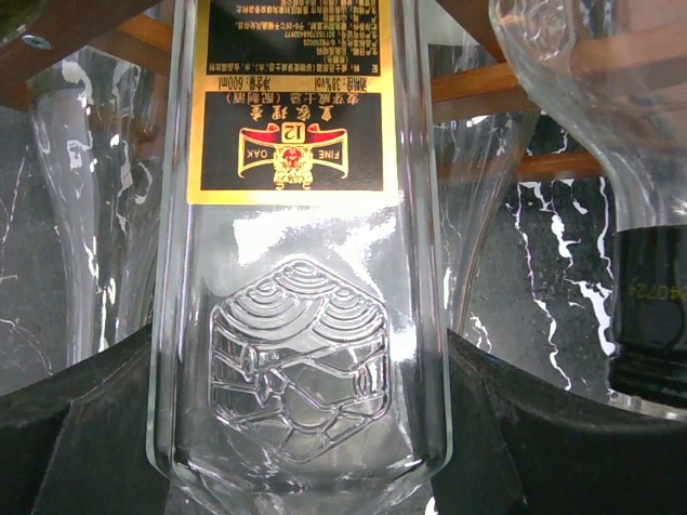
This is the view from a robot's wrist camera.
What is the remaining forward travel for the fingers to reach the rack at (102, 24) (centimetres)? The rack at (102, 24) is 4.6 centimetres ahead.
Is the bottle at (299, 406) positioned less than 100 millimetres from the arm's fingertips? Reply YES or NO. YES
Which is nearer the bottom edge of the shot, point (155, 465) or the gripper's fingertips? Point (155, 465) is closer to the bottom edge than the gripper's fingertips.
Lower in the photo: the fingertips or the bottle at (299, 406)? In the photo, the bottle at (299, 406) appears lower than the fingertips.
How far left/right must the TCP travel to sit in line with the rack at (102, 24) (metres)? About 0.052 metres left.
